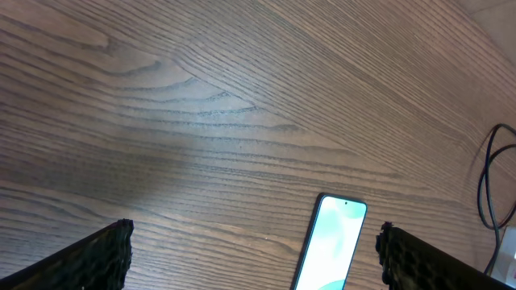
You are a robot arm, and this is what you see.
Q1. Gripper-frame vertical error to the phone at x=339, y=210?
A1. 13.2 centimetres down

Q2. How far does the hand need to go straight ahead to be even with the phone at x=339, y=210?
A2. 17.2 centimetres

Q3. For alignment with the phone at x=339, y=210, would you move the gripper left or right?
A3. right

